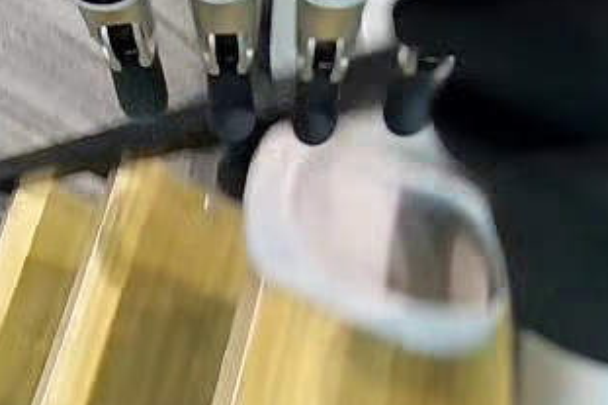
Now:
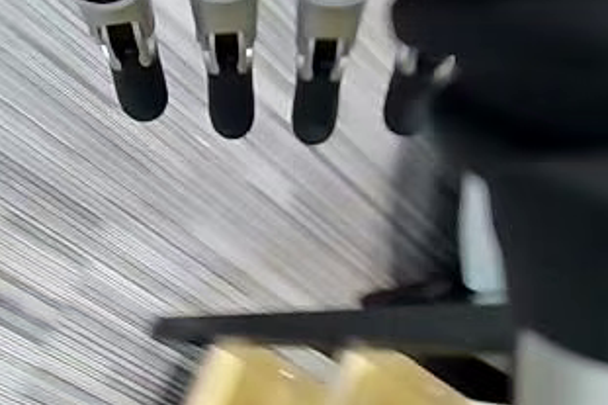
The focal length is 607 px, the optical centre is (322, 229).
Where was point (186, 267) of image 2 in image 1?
out of view
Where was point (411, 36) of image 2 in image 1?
on the gripper
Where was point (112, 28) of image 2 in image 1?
on the gripper
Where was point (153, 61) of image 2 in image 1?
on the gripper
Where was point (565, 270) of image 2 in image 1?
on the gripper
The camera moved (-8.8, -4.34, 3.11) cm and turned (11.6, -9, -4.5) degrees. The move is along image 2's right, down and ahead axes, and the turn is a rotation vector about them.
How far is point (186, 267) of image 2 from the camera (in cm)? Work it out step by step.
Same point in image 1: out of view, so can't triangulate
Depth ≈ 61.9 cm
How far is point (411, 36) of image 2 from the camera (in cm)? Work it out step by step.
Same point in image 1: it moves with the camera, so can't triangulate
Depth ≈ 6.4 cm
